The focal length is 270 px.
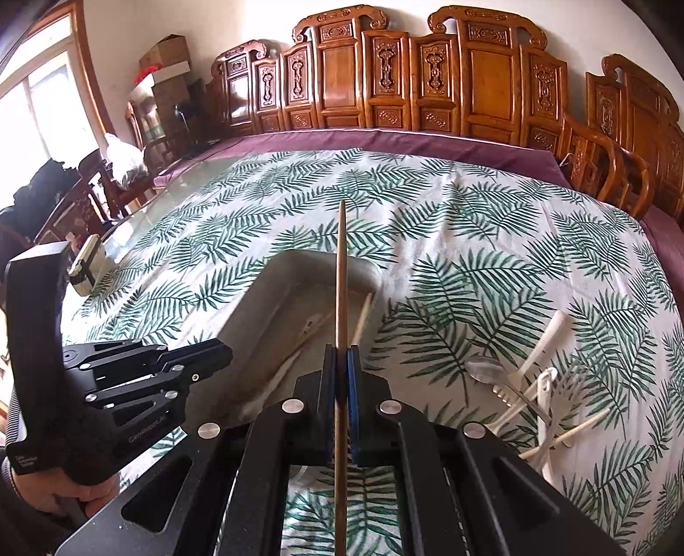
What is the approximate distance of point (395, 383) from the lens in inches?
8.64

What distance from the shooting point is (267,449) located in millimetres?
59

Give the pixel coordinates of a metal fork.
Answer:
(557, 416)

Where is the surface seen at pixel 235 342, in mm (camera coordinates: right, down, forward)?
(-102, 61, 237)

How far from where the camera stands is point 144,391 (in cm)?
10.8

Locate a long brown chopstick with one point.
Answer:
(340, 273)

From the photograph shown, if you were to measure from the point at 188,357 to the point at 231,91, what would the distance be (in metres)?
1.833

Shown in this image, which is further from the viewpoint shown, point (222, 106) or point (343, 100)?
point (222, 106)

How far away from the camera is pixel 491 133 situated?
34.82 inches

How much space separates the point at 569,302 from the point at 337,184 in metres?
0.428

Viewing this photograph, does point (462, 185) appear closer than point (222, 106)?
Yes

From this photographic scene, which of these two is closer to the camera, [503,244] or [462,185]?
[503,244]

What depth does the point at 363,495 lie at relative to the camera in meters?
0.155

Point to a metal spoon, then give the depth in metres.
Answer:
(484, 369), 0.212 metres

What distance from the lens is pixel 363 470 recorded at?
0.171 meters

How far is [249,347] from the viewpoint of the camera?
25.8 cm

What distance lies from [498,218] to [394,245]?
183mm

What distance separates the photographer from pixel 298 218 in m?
0.422

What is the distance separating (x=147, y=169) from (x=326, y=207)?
1.583m

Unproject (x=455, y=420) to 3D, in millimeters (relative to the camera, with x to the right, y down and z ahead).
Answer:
(94, 117, 186)
